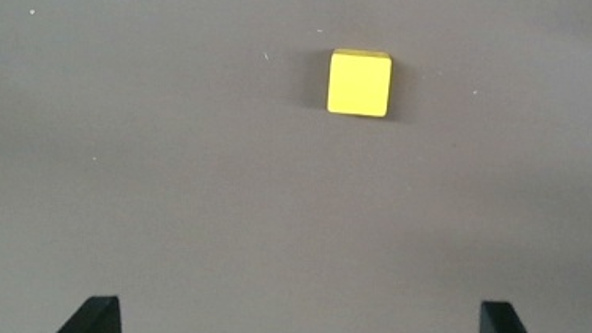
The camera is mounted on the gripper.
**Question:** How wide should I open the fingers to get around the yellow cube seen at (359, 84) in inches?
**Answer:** 2.1 in.

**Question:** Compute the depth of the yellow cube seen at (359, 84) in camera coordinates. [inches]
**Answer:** 20.1 in.

